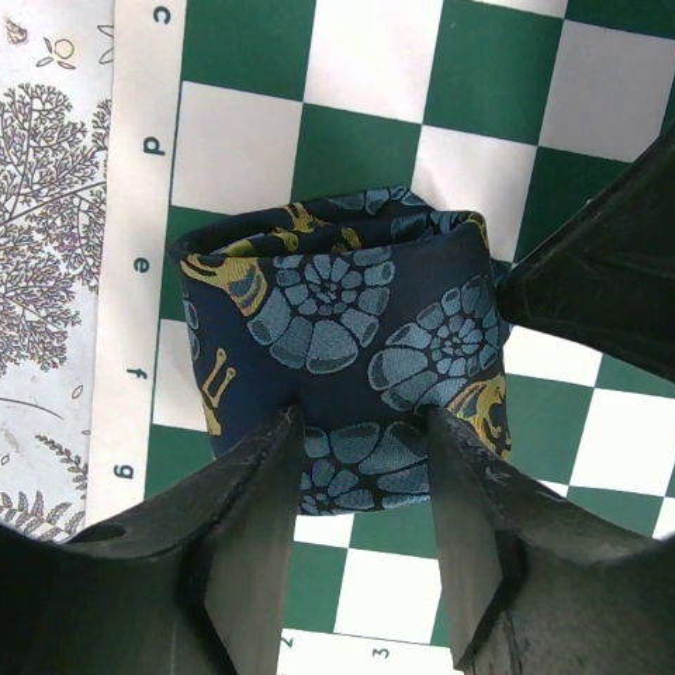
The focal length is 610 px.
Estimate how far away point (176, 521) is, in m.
0.078
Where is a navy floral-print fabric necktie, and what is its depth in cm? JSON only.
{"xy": [346, 324], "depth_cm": 13.8}
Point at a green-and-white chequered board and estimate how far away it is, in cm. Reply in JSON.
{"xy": [491, 101], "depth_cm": 18.5}
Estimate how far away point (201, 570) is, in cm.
6.2
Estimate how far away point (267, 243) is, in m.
0.155
